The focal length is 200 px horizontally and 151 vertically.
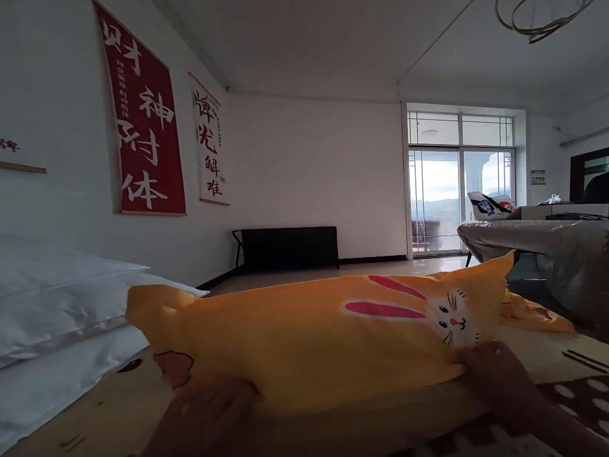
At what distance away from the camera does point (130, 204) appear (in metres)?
1.610

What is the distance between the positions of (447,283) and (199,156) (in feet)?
7.941

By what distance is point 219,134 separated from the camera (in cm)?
248.6

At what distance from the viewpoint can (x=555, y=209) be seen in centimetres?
82.7

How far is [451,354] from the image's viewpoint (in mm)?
270

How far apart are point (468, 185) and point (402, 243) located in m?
3.329

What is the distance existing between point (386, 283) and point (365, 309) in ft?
0.231

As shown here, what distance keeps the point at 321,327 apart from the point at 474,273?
30.2cm

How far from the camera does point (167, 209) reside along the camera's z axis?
73.44 inches

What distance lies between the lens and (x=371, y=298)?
32.6cm

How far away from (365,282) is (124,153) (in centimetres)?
176.2

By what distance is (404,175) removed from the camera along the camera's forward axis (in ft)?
8.070

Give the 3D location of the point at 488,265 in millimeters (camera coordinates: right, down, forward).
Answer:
(346, 95, 309)

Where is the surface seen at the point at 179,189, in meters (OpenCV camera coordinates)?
(-0.928, -0.405, 1.962)

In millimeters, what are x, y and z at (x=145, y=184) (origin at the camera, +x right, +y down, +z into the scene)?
(-983, -378, 1689)

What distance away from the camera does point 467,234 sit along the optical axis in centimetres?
140.2

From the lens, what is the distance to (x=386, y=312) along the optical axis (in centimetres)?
31.0

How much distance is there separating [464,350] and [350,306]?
0.205m
